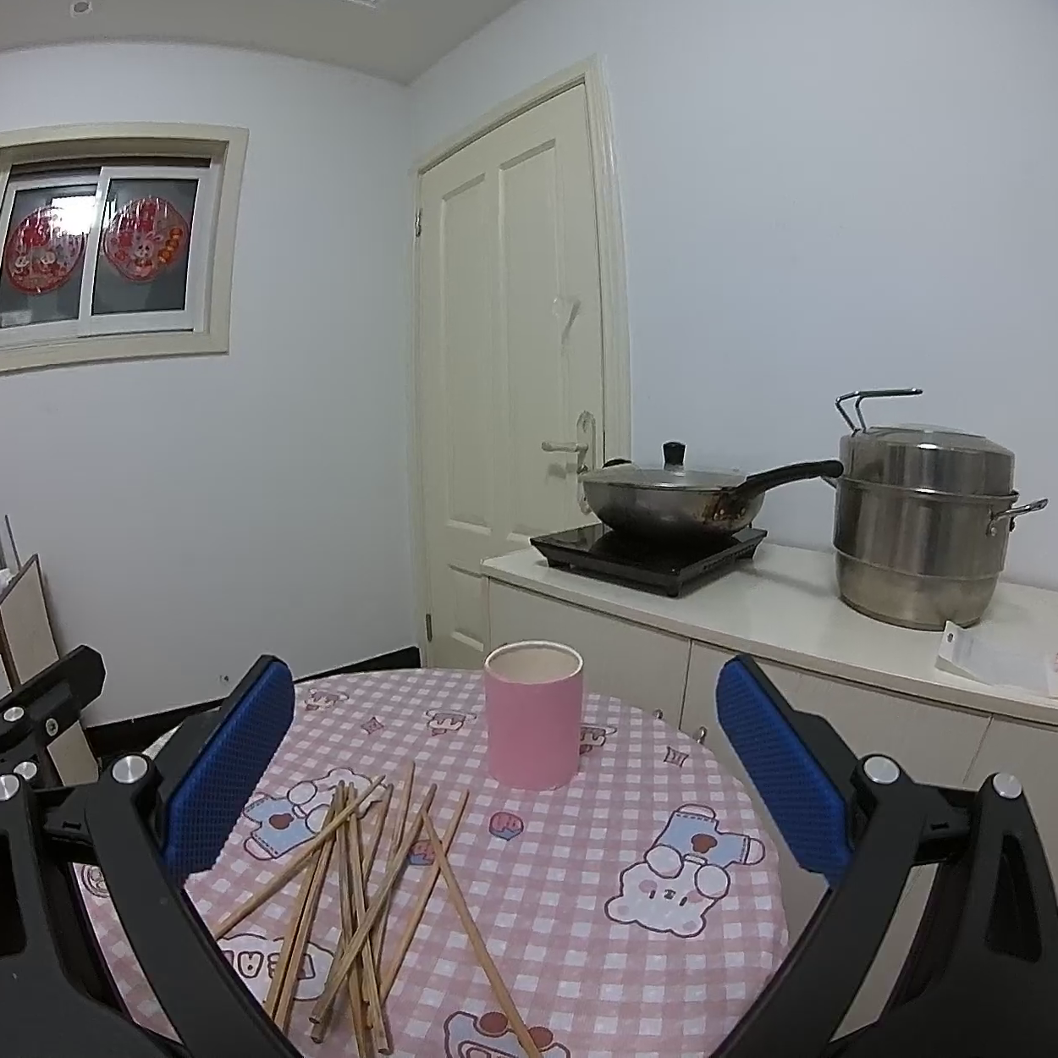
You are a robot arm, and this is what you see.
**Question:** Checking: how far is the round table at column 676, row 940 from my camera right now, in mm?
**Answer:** The range from the camera to the round table at column 676, row 940 is 222 mm.

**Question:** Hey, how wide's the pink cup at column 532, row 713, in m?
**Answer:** The physical width of the pink cup at column 532, row 713 comes out to 0.078 m.

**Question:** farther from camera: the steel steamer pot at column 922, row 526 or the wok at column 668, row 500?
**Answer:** Comparing the steel steamer pot at column 922, row 526 with the wok at column 668, row 500, the object at greater depth is the wok.

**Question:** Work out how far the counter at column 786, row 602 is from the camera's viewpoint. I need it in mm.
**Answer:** The distance from the camera to the counter at column 786, row 602 is 623 mm.

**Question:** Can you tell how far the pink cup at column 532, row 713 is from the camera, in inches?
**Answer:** From the viewpoint of this photo, the pink cup at column 532, row 713 is 14.9 in away.

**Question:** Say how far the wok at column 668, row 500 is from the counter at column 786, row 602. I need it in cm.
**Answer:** The distance from the wok at column 668, row 500 to the counter at column 786, row 602 is 22.4 cm.

